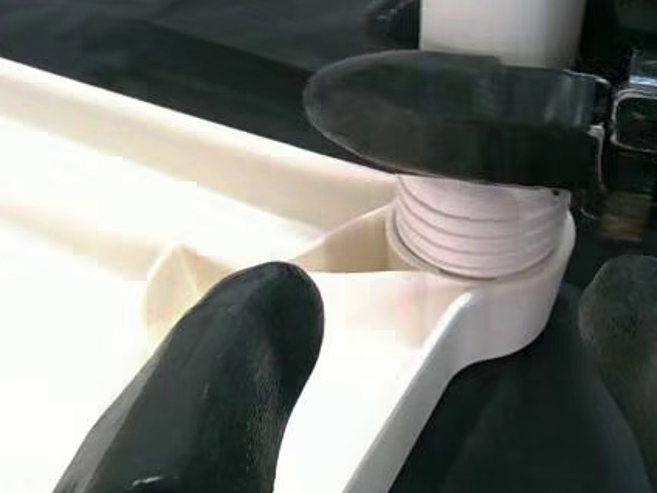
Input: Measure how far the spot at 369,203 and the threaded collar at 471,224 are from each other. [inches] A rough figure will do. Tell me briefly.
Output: About 2 inches apart.
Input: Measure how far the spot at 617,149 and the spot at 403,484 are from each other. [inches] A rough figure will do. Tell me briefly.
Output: About 4 inches apart.
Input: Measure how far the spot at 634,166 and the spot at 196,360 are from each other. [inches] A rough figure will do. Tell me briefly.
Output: About 3 inches apart.
